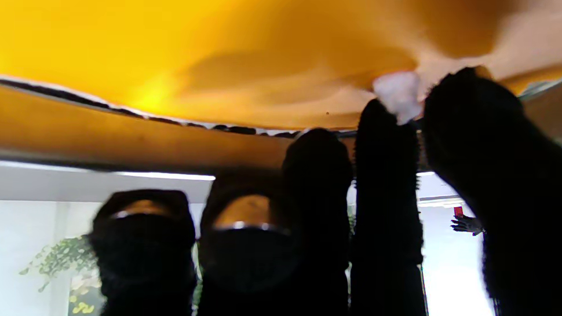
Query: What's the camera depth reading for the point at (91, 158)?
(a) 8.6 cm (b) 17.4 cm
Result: a
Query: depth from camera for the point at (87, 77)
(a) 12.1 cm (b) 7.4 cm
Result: b
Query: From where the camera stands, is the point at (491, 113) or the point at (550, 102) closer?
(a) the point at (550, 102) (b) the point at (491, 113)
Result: b
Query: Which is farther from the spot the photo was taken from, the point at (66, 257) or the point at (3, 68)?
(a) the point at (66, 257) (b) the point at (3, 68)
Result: a
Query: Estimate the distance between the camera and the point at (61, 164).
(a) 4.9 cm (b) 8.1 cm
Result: b
